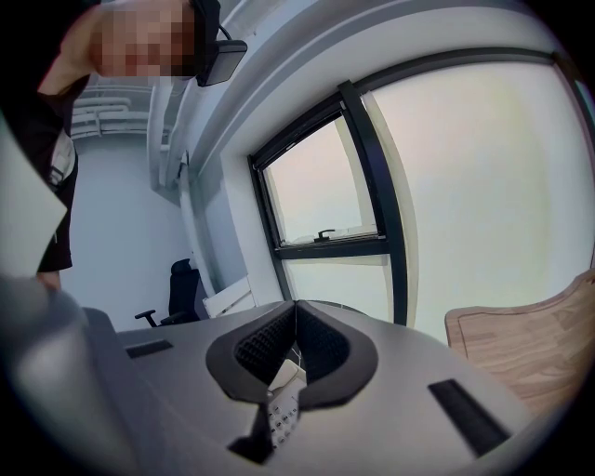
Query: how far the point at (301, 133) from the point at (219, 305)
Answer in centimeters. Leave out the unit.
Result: 114
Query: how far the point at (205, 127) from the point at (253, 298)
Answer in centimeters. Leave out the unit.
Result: 137
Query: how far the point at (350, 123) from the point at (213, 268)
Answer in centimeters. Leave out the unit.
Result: 186
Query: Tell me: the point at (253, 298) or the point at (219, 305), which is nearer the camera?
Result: point at (219, 305)
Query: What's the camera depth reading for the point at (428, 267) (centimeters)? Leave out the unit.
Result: 56
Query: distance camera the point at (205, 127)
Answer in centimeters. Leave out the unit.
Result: 82
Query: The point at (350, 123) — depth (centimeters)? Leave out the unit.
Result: 60
